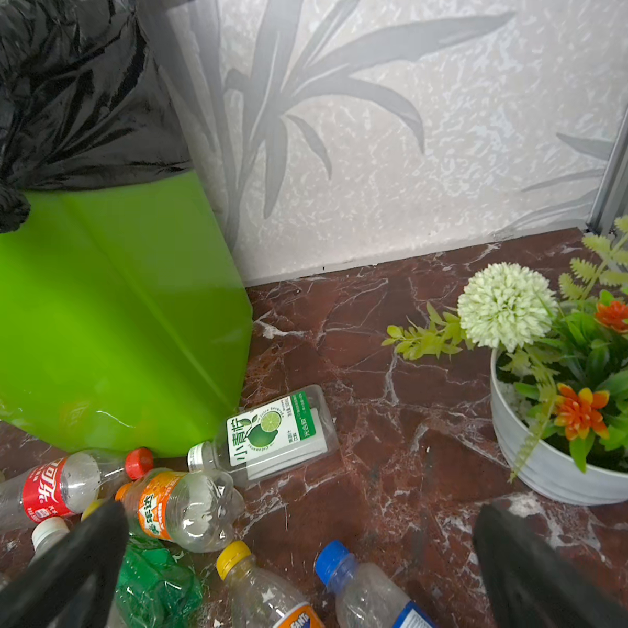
1. fingertips to the blue-capped bottle at x=367, y=587, full move in tool frame pls
Right 5.5 cm, down 19.6 cm and forward 8.6 cm.
2. Is the bin at x=89, y=326 leftward or rightward of the gripper?
Left.
3. how far is the bin at x=89, y=326 in front of gripper along the direction its pointing
~16.2 cm.
